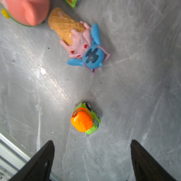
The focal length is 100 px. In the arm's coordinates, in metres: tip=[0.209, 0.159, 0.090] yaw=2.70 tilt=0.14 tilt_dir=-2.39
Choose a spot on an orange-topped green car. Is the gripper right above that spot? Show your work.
Orange-topped green car: at (85, 120)
Going straight down, the gripper lands at: (89, 111)
Offset right in the image ≈ -0.005 m
Offset up in the image ≈ -0.007 m
Image right, in the arm's axes = (cos(yaw), sin(yaw)) = (cos(2.70), sin(2.70)) = (-0.904, 0.427)
Image up, in the arm's axes = (-sin(yaw), cos(yaw)) = (-0.427, -0.904)
Move = offset right × image right + offset up × image up = -0.005 × (-0.904, 0.427) + (-0.007) × (-0.427, -0.904) = (0.008, 0.004) m
Target = tip + move = (0.209, 0.159) + (0.008, 0.004) = (0.217, 0.163) m
Length of the move = √(0.008² + 0.004²) = 0.009 m
Lined up (within 0.02 m)? 0.009 < 0.02, so yes
